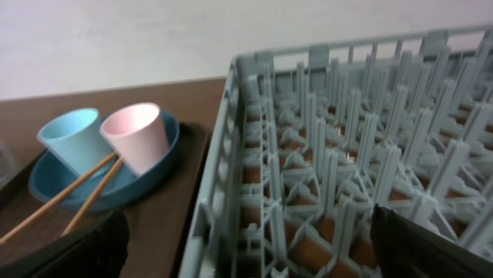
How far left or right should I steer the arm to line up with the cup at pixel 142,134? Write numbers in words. left by one hundred twenty-five millimetres
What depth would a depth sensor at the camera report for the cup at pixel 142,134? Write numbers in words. three hundred six millimetres
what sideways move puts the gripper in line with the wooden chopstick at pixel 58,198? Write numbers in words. left by two hundred six millimetres
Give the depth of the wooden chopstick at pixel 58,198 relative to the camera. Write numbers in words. two hundred seventy-four millimetres
